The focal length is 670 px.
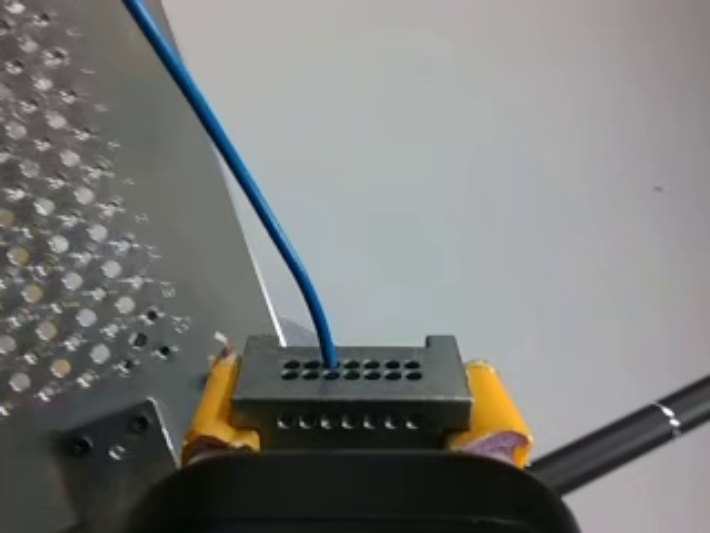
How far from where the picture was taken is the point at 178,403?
356 millimetres

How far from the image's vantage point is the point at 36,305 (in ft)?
1.11

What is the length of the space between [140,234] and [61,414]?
101 millimetres

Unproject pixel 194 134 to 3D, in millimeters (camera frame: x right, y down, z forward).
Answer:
(-88, -72, 366)

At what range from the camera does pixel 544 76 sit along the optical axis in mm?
460

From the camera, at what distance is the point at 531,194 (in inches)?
17.99

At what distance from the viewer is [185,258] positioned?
36.1 cm

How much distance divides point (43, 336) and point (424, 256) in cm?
22.7

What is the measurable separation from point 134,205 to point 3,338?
93 mm

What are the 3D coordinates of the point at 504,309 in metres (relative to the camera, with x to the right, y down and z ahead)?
(0.101, 0.029, 0.450)

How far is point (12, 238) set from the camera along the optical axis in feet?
1.10

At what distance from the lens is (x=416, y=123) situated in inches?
16.73

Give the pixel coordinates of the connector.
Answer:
(353, 385)

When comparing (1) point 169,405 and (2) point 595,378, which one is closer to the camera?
(1) point 169,405

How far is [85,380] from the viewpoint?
343 millimetres

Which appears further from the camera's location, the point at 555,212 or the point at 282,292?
the point at 555,212

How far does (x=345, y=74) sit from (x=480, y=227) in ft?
0.43

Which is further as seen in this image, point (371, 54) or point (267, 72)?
point (371, 54)
